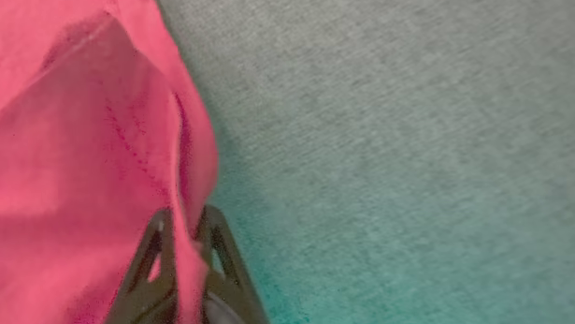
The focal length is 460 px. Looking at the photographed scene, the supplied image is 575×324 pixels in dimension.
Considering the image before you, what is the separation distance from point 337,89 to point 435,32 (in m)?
0.032

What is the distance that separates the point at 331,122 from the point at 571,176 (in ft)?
0.178

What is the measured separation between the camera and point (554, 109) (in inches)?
5.06

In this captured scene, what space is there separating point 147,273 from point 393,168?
0.228ft

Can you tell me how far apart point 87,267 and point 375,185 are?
0.244 ft

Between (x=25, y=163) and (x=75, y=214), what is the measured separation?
20 mm

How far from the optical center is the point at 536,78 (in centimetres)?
13.3

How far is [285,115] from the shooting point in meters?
0.135

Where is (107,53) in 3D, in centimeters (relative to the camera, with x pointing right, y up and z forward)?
(-4.5, 2.7, 11.0)

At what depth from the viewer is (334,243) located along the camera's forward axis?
12.0 cm

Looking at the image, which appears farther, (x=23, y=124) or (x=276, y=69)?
(x=276, y=69)

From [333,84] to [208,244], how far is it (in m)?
0.067

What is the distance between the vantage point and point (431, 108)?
132mm

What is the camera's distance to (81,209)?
0.368ft

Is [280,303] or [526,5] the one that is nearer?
[280,303]

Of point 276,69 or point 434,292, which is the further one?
point 276,69

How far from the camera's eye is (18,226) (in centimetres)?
11.1

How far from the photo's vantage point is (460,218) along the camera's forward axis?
12.0cm

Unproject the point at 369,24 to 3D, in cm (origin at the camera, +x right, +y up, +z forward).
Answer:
(2.4, 4.0, 14.5)

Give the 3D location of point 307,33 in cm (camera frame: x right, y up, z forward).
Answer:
(0.6, 3.9, 14.6)

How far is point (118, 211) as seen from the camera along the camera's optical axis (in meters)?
0.114
